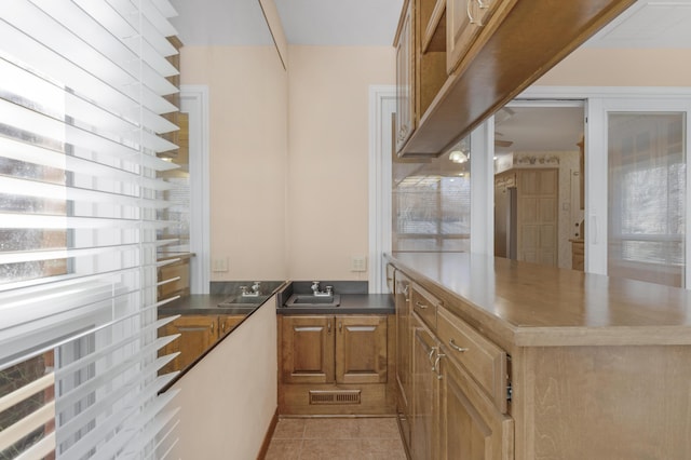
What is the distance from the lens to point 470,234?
2.80m

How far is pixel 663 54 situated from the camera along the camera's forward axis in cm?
266

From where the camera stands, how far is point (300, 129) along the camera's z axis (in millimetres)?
2758

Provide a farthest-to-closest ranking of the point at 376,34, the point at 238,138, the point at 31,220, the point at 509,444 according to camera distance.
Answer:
the point at 376,34 > the point at 238,138 > the point at 509,444 > the point at 31,220

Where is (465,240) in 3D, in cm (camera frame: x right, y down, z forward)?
(96, 8, 281)

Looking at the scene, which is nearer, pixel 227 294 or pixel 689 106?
pixel 227 294

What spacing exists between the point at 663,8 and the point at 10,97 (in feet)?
10.5

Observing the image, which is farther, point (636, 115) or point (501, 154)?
point (501, 154)

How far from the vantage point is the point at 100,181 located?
68 centimetres

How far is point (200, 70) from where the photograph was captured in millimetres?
1029

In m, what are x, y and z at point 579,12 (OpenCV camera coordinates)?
(0.64, -0.59, 0.97)

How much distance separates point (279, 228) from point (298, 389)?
42.8 inches

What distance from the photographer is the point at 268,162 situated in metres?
2.04

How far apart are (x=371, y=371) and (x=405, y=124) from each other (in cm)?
163

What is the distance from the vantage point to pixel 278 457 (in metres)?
1.97

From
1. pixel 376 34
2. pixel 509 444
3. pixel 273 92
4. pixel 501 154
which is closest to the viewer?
pixel 509 444

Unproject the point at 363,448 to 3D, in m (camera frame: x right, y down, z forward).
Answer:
(0.10, 1.26, 2.04)

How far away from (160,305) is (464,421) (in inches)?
32.3

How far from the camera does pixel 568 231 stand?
21.3 feet

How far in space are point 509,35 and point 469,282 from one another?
30.5 inches

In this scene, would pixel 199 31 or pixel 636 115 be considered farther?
pixel 636 115

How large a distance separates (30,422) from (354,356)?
6.69 ft

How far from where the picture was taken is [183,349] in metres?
0.92
